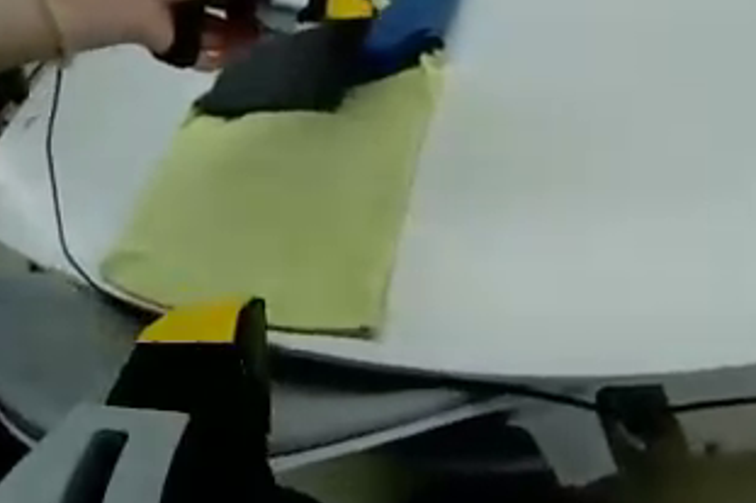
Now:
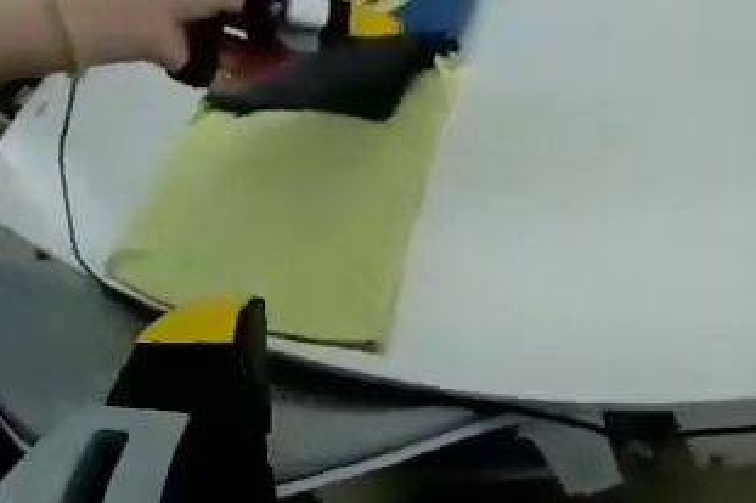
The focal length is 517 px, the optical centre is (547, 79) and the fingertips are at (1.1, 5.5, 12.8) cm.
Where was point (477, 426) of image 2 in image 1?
[471, 409]
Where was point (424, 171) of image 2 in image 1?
[413, 165]
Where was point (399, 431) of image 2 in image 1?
[393, 411]
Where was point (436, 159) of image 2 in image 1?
[424, 153]
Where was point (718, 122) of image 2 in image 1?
[699, 110]
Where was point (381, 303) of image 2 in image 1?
[374, 292]
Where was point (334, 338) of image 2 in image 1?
[328, 328]
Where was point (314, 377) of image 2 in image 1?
[311, 368]
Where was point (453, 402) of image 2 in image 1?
[447, 383]
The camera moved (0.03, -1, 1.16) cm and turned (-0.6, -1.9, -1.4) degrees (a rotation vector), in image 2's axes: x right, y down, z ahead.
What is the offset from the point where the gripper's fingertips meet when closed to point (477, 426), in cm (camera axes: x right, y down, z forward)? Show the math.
Same point in image 1: (471, 409)
Lens distortion: too large to triangulate
Depth by eye ~ 22.9 cm
Right of the camera ~ -3.7 cm
Down from the camera ~ 18.6 cm
Offset = (right, down, depth) - fingertips = (-3.7, 18.6, 22.9) - (1.1, 5.5, 12.8) = (-4.8, 13.1, 10.1) cm
Between the fingers? no
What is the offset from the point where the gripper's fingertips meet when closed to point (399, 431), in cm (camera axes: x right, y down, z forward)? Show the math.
Same point in image 1: (393, 411)
Lens distortion: too large to triangulate
Depth by eye ~ 19.3 cm
Right of the camera ~ -6.9 cm
Down from the camera ~ 16.5 cm
Offset = (right, down, depth) - fingertips = (-6.9, 16.5, 19.3) - (1.1, 5.5, 12.8) = (-8.0, 11.0, 6.5) cm
Between the fingers? no
